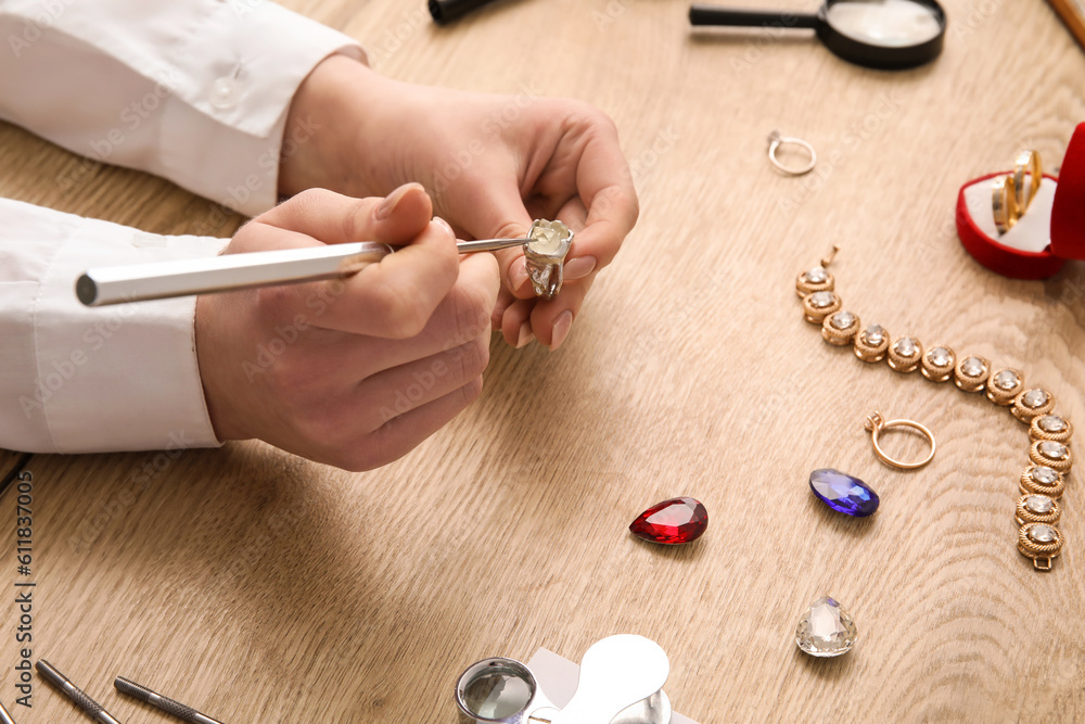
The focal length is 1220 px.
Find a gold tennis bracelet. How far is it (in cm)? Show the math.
Position in the image: (967, 379)
Edges: (813, 268), (1062, 490)
Apparent span = √((1062 - 813)² + (490 - 268)²) = 334 px
True span ≈ 12.4 cm
Depth = focal length · true span / apparent span = 1220 · 12.4 / 334 = 45.3 cm
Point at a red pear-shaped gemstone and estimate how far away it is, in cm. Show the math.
Position in the image: (672, 521)
Edges: (629, 529), (707, 516)
Apparent span = √((707 - 629)² + (529 - 516)²) = 79 px
True span ≈ 2.7 cm
Depth = focal length · true span / apparent span = 1220 · 2.7 / 79 = 41.7 cm
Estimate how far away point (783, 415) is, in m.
0.446
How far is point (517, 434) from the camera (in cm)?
43.9
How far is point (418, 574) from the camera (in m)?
0.402
